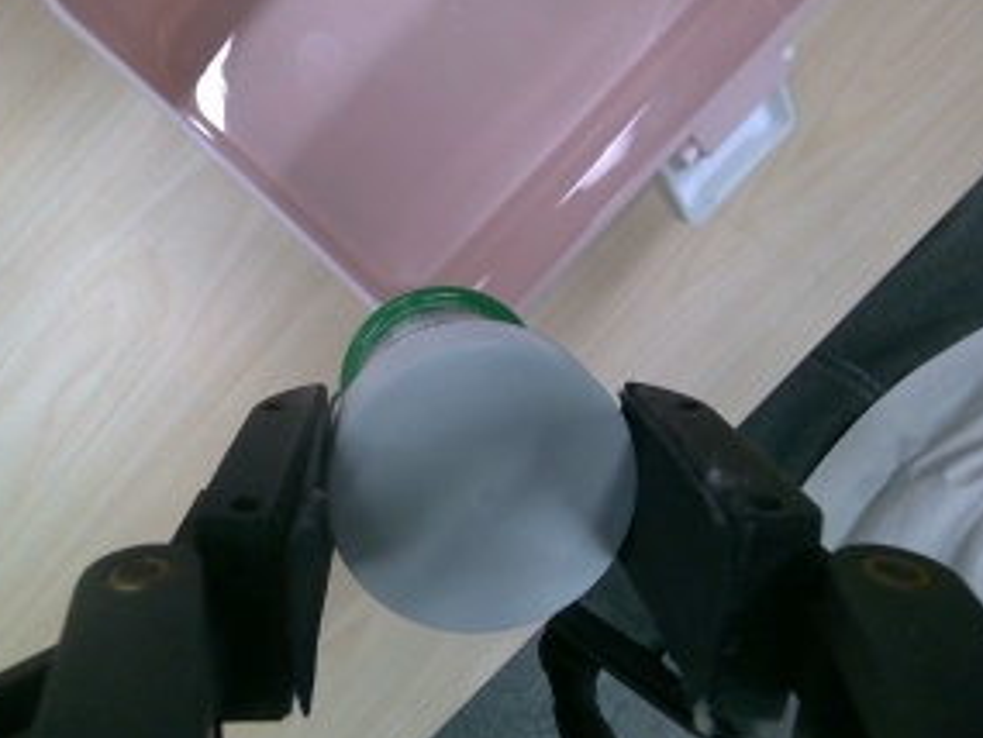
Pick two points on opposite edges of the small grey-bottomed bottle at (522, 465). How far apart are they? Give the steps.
Real size ≈ 3.9 cm
Edge pixels: (335, 447), (637, 477)
Size in the image = √((637 − 335)² + (477 − 447)²) = 303 px
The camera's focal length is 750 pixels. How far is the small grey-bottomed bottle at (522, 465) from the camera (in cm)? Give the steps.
Depth = focal length × real size / size in the image = 750 × 3.9 / 303 = 9.7 cm
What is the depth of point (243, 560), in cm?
7.4
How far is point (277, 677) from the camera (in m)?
0.08
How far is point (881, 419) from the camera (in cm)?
41.6
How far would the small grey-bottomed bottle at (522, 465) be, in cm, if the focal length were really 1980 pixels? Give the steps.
Depth = focal length × real size / size in the image = 1980 × 3.9 / 303 = 25.5 cm
